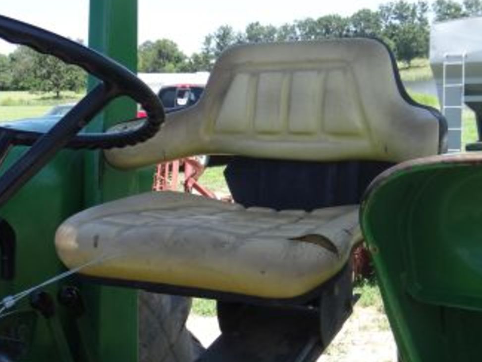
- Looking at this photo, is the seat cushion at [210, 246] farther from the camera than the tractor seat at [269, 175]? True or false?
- false
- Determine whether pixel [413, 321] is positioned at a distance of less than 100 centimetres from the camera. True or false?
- false
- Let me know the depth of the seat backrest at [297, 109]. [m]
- About 2.280 metres.
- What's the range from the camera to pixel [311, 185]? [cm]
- I'd say 232.6 centimetres.
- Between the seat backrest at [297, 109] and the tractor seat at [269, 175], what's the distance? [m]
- Around 0.148 metres.
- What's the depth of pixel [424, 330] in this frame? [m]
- Its depth is about 1.501 metres.
